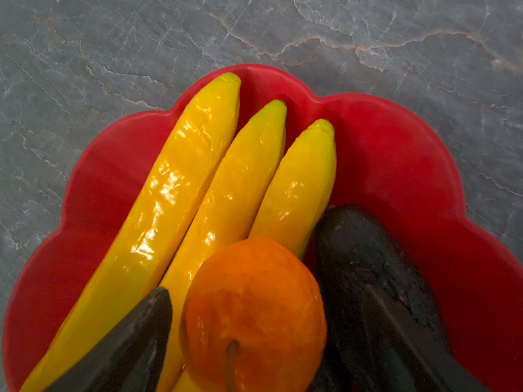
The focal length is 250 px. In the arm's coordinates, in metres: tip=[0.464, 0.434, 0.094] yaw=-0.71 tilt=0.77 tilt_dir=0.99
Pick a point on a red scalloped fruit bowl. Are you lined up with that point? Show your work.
Red scalloped fruit bowl: at (415, 167)
Going straight down, the gripper lands at: (264, 304)
Gap right in the image ≈ 0.075 m
Gap up in the image ≈ 0.055 m
Image right, in the arm's axes = (cos(yaw), sin(yaw)) = (cos(-0.71), sin(-0.71)) = (0.758, -0.652)
Image up, in the arm's axes = (-sin(yaw), cos(yaw)) = (0.652, 0.758)
Move = gap right × image right + gap up × image up = 0.075 × (0.758, -0.652) + 0.055 × (0.652, 0.758) = (0.093, -0.007) m
Target = tip + move = (0.464, 0.434) + (0.093, -0.007) = (0.557, 0.427) m
Length of the move = √(0.093² + (-0.007)²) = 0.093 m
Lined up (within 0.02 m)? 0.093 ≥ 0.02, so no
